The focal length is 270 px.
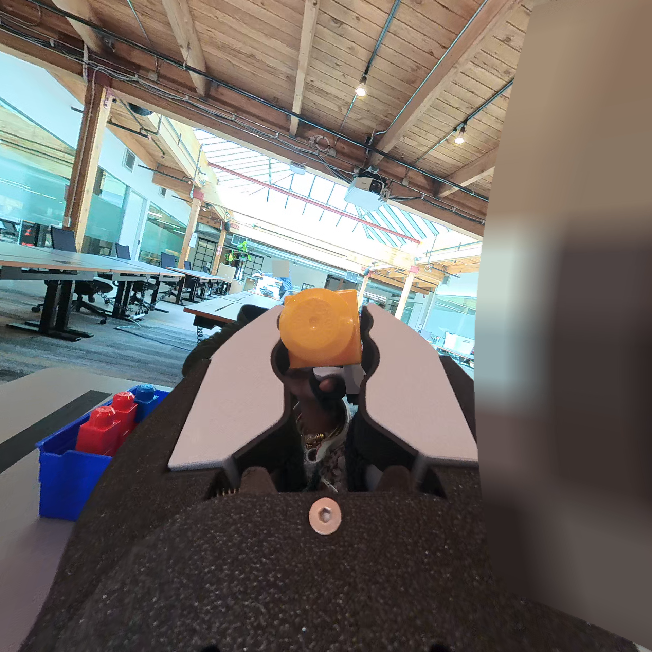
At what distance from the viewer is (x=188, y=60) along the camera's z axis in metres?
2.99

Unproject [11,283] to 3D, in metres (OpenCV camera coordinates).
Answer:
(-4.542, -0.611, 3.954)

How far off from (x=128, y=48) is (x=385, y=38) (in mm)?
3299

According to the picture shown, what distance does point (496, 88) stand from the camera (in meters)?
2.62

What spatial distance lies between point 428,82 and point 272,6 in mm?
1564

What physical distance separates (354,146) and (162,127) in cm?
353.2

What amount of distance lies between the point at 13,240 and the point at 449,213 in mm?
7203

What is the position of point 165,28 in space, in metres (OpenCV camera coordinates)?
(-1.788, -3.305, 3.041)

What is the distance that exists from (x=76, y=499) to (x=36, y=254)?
2.92m

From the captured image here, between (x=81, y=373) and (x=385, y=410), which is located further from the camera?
(x=81, y=373)

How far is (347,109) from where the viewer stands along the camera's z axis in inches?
135.32

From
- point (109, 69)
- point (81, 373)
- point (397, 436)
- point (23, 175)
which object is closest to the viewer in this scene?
point (397, 436)

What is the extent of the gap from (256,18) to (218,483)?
3.96 meters

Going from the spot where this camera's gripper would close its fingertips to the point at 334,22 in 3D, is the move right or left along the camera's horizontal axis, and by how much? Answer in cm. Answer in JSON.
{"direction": "right", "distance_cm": 7.4}

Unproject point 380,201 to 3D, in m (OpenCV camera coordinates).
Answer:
(0.776, -1.784, 3.921)

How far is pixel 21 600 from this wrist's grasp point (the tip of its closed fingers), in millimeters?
418

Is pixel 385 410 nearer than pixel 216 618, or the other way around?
pixel 216 618

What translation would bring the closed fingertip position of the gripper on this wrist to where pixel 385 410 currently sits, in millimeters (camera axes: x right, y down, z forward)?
(16, 32, -70)

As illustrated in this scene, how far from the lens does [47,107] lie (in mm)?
4244

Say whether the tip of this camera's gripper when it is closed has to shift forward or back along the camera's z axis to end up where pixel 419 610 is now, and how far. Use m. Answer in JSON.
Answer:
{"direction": "back", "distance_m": 0.105}

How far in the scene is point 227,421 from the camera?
72 mm

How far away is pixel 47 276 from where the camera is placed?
203.9 cm

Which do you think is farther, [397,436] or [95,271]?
[95,271]

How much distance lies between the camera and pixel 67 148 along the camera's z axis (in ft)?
15.61

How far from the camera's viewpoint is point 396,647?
0.04 metres

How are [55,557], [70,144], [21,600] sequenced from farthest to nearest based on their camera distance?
[70,144] > [55,557] > [21,600]

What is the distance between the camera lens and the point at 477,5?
201.7cm
